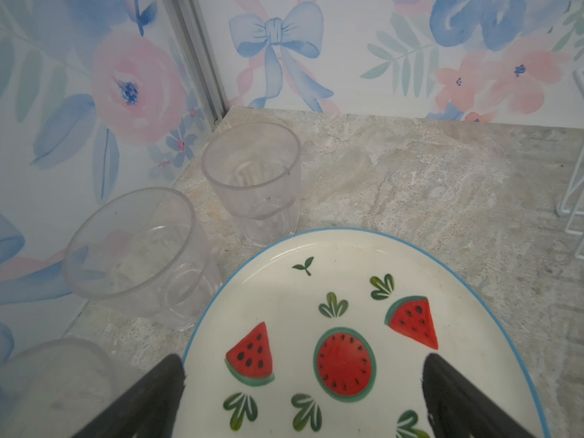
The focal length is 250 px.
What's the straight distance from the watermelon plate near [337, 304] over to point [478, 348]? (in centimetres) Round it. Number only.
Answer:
9
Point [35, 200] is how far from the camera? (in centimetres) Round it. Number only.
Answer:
24
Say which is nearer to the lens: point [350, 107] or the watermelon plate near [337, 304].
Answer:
watermelon plate near [337, 304]
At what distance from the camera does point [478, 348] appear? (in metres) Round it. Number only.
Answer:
0.15
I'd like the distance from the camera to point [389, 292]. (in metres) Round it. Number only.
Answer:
0.18
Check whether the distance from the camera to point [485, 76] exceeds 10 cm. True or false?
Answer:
True.
